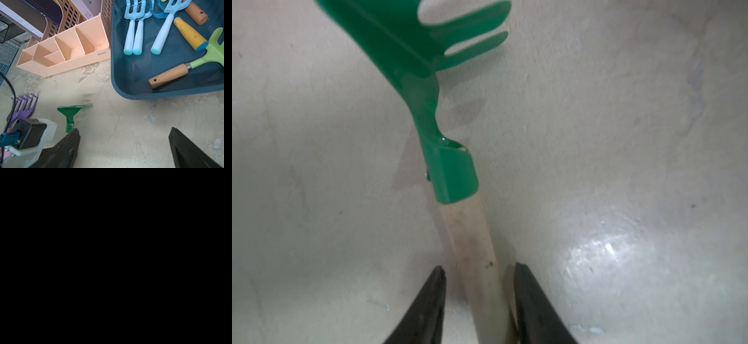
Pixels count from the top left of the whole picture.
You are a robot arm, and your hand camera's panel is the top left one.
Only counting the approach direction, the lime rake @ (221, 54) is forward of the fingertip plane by 13.0 cm.
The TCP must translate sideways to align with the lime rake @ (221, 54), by 18.8 cm to the right.
